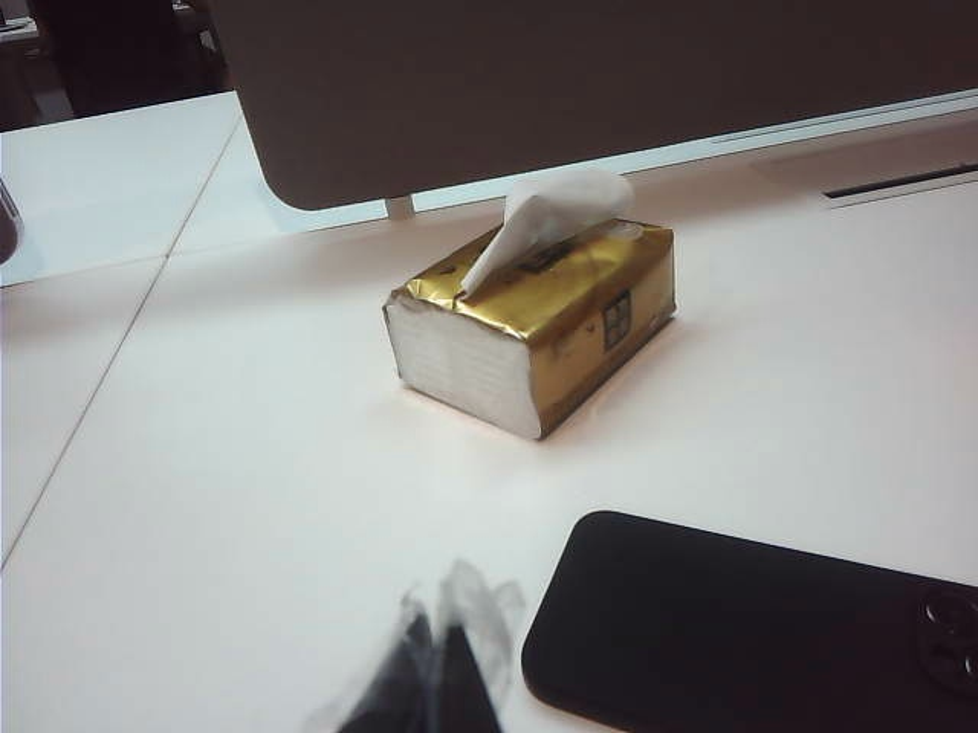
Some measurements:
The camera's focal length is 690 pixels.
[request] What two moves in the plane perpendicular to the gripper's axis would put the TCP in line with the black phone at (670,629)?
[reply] Right 6 cm, down 11 cm
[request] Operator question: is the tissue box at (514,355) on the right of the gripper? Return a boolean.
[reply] True
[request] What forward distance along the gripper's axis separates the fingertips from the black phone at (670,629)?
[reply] 10 cm
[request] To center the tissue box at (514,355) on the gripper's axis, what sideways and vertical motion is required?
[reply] Right 1 cm, down 7 cm
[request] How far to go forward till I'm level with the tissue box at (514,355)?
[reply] 21 cm
